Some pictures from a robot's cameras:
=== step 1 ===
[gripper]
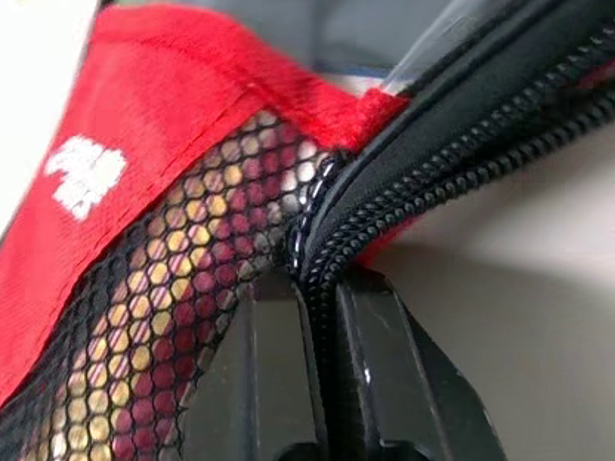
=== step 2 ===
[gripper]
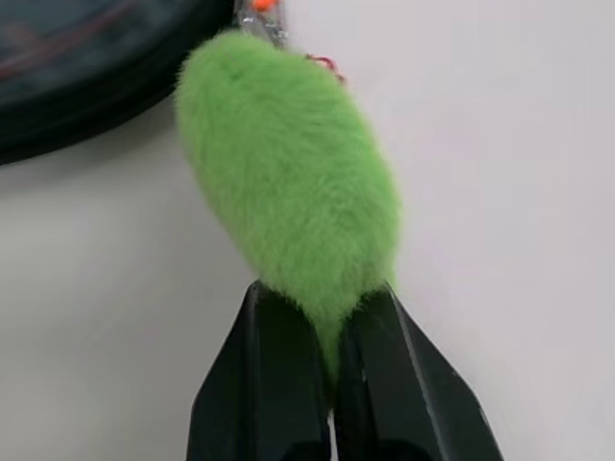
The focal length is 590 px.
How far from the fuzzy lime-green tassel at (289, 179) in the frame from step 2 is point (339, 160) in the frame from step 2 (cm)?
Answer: 0.8 centimeters
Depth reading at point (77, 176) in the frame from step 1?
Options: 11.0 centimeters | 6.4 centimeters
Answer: 11.0 centimeters
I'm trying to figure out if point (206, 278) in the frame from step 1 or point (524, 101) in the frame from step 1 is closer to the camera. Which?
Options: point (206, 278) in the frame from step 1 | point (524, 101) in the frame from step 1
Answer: point (524, 101) in the frame from step 1
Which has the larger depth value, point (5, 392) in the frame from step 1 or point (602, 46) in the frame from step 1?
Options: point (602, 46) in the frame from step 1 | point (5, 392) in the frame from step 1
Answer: point (5, 392) in the frame from step 1
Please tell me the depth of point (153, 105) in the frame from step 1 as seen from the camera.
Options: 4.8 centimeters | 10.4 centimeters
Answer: 10.4 centimeters
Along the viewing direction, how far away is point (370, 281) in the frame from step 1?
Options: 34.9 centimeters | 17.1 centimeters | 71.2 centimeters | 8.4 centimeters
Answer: 8.4 centimeters
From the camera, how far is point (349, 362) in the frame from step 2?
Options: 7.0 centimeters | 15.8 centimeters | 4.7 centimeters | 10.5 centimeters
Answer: 7.0 centimeters
